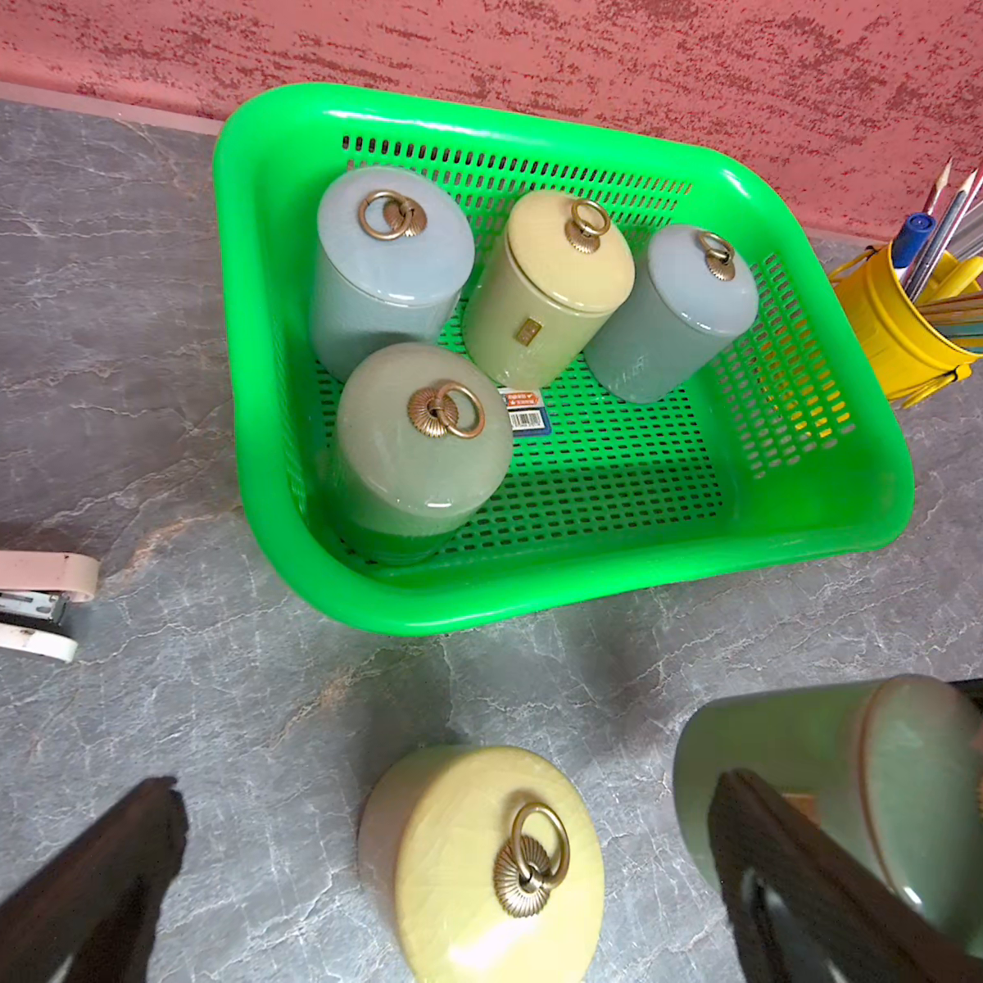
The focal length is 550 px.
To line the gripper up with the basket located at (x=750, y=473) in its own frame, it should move 8.7 inches to the right and 3.3 inches down.
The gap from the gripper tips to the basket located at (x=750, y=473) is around 14.9 inches.
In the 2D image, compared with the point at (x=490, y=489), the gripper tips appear lower.
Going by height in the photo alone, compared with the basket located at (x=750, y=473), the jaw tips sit lower.
